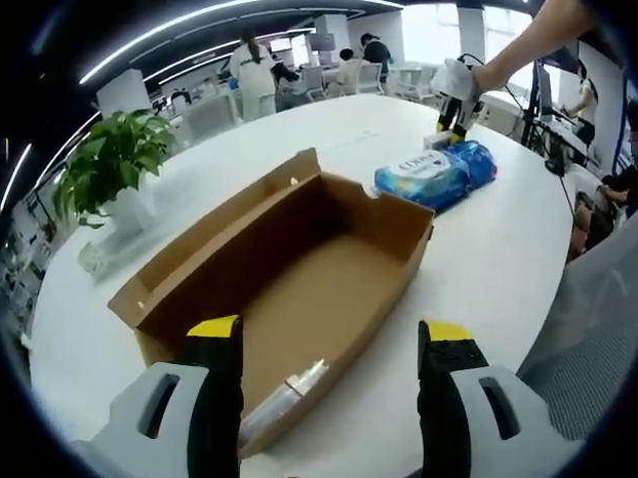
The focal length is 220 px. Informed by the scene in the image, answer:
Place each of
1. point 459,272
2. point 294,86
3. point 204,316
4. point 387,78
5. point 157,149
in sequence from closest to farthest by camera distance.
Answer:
point 204,316, point 459,272, point 157,149, point 294,86, point 387,78

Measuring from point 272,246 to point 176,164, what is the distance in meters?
0.76

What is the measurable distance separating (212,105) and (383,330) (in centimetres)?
186.6

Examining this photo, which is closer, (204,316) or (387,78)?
(204,316)

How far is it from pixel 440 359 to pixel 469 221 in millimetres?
298

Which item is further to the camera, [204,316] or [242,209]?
[242,209]

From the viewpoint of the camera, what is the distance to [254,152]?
1.938 ft

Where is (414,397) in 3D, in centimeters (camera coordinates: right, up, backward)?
(8.9, -15.2, -15.1)

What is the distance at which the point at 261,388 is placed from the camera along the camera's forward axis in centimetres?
17.8

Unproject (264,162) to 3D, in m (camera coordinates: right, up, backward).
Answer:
(-0.142, 0.195, -0.523)

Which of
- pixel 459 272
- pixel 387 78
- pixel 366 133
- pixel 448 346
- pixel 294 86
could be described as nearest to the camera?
pixel 448 346

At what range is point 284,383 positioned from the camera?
163 mm

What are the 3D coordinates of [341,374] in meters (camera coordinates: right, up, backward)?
(0.020, -0.129, -0.177)

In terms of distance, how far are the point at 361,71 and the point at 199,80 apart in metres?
4.61

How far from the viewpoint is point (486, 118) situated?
161.9cm

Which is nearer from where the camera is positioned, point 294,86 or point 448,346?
point 448,346

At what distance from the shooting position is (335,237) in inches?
12.00

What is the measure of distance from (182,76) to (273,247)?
6537mm

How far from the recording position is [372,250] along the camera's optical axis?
0.911 ft

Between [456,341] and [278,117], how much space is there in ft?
3.31

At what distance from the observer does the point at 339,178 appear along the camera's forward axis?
254mm

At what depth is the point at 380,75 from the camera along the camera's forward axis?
245.7 centimetres

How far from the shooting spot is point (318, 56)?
277.3 centimetres
